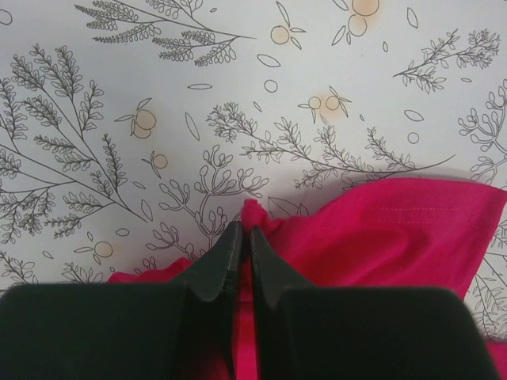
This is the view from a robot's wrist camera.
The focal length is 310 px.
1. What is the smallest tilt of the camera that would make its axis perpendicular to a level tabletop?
16 deg
